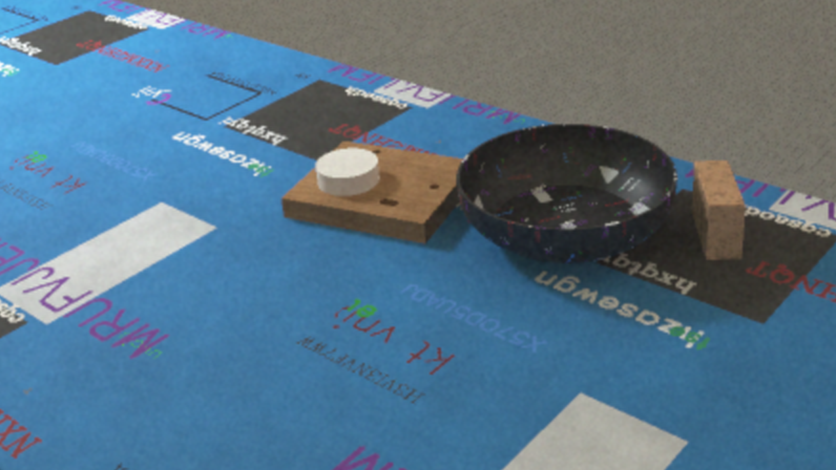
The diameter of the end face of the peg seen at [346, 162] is 0.047 meters.
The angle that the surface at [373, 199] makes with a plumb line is 87°.
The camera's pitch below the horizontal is 32°.
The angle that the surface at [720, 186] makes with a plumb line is 90°.
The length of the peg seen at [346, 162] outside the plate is 0.016 meters.
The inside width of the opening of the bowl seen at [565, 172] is 0.148 meters.
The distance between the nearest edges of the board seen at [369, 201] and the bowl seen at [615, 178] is 0.017 meters.
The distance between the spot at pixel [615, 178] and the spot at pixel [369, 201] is 0.185 meters.
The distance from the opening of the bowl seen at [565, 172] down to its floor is 0.040 meters.
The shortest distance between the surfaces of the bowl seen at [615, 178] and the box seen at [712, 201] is 0.015 meters.
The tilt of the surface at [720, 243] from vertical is 0°.
